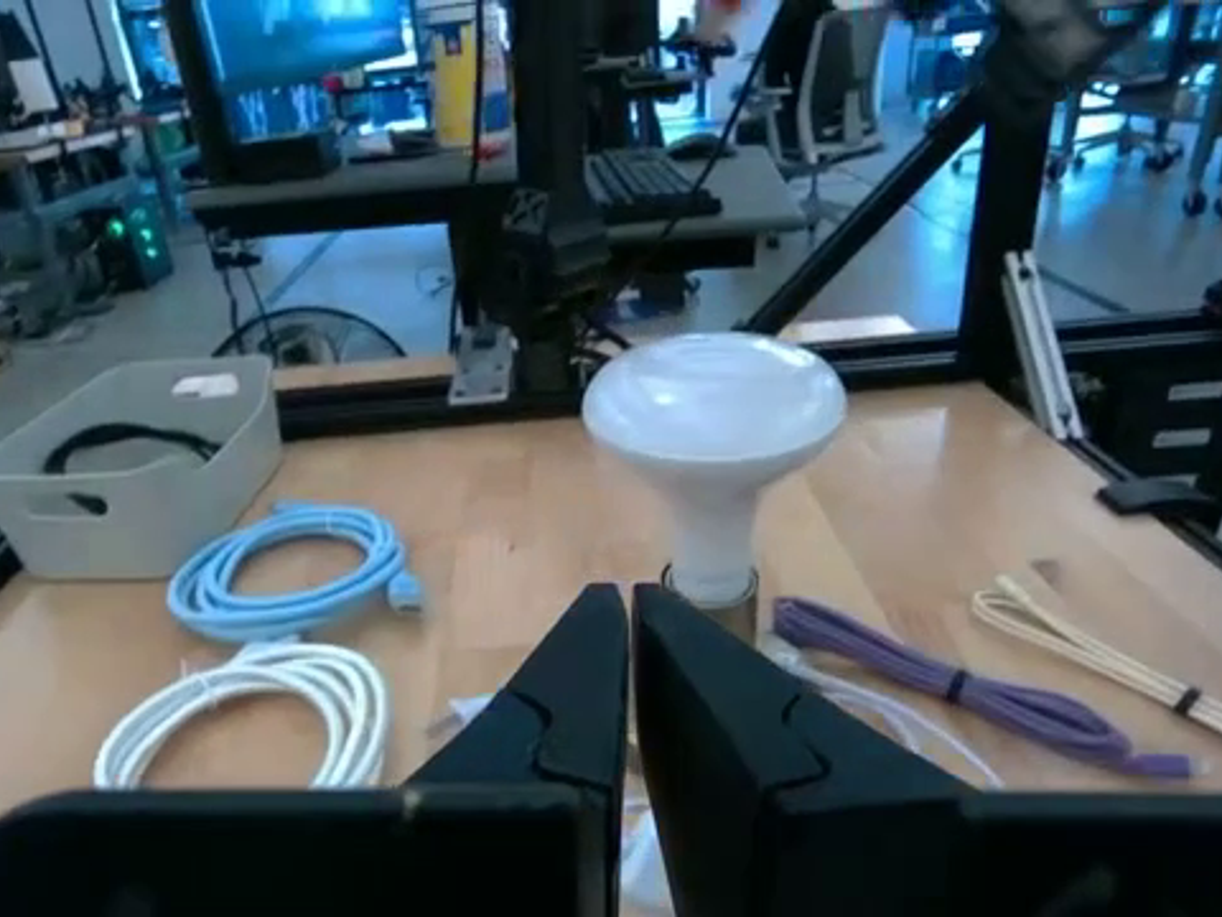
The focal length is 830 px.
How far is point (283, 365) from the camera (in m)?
1.991
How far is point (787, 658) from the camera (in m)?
0.388
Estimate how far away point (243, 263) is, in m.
1.125
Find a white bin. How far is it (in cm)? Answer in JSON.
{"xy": [176, 497], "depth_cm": 51.2}
